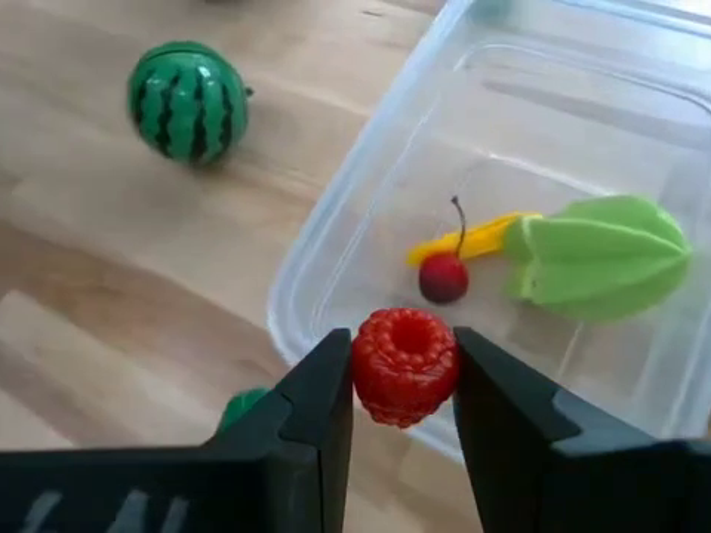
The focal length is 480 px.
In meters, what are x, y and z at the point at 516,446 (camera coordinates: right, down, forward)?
(0.023, 0.026, 0.069)

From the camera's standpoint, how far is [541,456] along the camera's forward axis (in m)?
0.061

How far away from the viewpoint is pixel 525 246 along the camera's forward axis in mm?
189

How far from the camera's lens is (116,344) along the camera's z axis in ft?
0.800

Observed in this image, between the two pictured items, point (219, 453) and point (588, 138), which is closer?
point (219, 453)

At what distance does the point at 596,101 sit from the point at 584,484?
0.856 ft

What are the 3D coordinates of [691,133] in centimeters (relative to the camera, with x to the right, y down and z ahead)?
(17.2, -6.8, 24.6)

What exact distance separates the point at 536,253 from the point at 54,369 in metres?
0.236

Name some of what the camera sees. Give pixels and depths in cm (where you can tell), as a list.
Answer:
- bumpy red toy raspberry (400, 363): 9.2 cm
- small red cherry (443, 277): 22.4 cm
- clear rectangular plastic tupperware (322, 259)

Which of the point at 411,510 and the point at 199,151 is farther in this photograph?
the point at 199,151

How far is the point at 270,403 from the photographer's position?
0.071 metres

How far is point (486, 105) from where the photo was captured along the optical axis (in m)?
0.270

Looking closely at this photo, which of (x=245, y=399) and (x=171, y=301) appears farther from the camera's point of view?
(x=171, y=301)

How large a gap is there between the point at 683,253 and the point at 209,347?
7.85 inches

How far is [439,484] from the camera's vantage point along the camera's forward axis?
19.8 cm

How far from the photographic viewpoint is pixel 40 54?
1.120 feet

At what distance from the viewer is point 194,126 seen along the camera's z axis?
23.5 cm

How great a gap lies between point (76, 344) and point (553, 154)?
265mm
